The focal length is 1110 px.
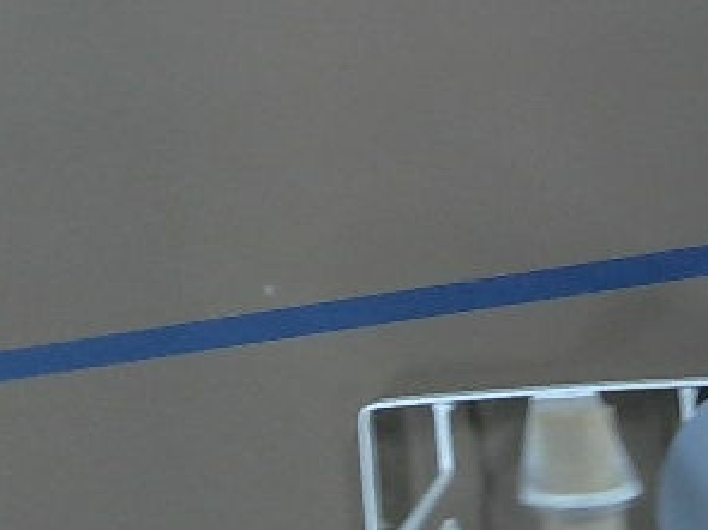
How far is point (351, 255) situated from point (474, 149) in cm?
5.4

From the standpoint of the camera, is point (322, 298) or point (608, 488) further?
point (322, 298)

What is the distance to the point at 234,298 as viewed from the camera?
0.385 metres

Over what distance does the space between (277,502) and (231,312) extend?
65mm

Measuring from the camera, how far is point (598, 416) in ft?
0.636

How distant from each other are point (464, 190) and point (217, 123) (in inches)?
3.44

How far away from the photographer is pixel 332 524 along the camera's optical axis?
0.378 m

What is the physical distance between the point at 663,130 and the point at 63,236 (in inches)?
8.12

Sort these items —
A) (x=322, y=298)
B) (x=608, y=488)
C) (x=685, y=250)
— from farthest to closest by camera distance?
(x=322, y=298)
(x=685, y=250)
(x=608, y=488)

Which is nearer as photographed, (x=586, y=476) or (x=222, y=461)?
(x=586, y=476)

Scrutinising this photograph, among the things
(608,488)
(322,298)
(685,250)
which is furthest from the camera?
(322,298)

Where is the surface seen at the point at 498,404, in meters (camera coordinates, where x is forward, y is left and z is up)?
(0.366, -0.047, -0.046)

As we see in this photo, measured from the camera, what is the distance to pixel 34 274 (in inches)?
15.70

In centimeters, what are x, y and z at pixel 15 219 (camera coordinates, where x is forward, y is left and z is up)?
(40.0, 11.4, 1.6)

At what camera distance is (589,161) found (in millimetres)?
362

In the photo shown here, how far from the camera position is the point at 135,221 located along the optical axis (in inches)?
15.44

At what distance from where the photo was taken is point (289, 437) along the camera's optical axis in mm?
381

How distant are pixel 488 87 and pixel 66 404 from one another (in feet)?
0.585

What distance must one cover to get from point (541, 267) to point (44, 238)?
0.556ft

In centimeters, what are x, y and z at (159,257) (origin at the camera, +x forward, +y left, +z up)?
(39.0, 6.5, 0.3)

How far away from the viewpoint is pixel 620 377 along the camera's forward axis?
1.181ft

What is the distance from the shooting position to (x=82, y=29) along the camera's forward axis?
0.396 m

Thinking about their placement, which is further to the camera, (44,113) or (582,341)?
(44,113)
